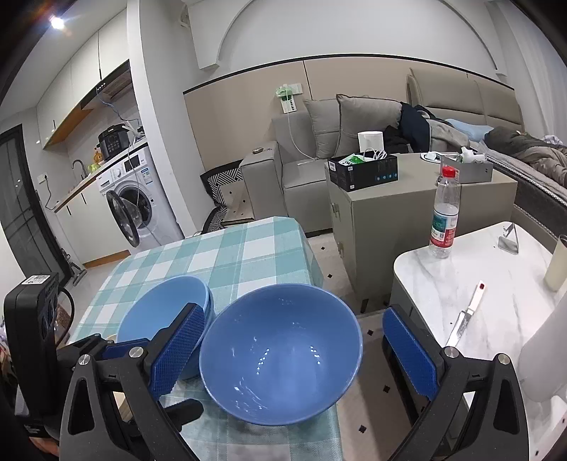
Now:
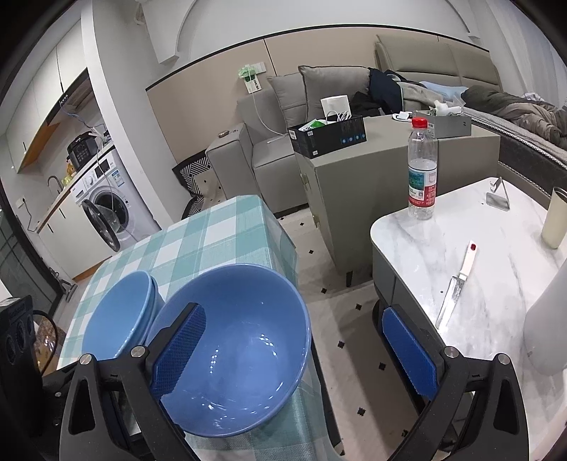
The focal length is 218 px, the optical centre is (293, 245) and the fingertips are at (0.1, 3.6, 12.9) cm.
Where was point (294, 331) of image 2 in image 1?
[345, 346]
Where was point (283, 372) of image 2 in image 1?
[329, 379]
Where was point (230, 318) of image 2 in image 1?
[279, 329]
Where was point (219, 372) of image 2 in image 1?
[264, 373]
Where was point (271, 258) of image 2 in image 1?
[310, 280]
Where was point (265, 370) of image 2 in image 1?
[309, 376]
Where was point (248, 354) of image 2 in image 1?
[292, 361]
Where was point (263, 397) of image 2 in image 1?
[306, 398]
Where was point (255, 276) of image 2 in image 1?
[311, 295]
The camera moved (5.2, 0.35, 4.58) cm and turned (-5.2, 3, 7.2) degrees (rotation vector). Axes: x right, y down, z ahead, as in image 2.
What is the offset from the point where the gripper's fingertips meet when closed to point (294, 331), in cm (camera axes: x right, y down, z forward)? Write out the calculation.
In image 1: (345, 346)
Lens distortion: too large to triangulate
Depth ~ 17.6 cm
Right of the camera ~ 0.1 cm
Down from the camera ~ 7.3 cm
Offset = (right, down, depth) - fingertips = (0.1, 7.3, 17.6) - (0.1, 3.6, 12.9) = (0.0, 3.7, 4.7) cm
Would closing now pinch that exact spot? no
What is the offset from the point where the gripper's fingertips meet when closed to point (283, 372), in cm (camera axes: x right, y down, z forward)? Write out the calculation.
In image 1: (329, 379)
Lens distortion: too large to triangulate
Depth ~ 18.0 cm
Right of the camera ~ -0.9 cm
Down from the camera ~ 12.0 cm
Offset = (right, down, depth) - fingertips = (-0.9, 12.0, 18.0) - (0.1, 3.6, 12.9) = (-1.0, 8.4, 5.1) cm
Would closing now pinch that exact spot? no
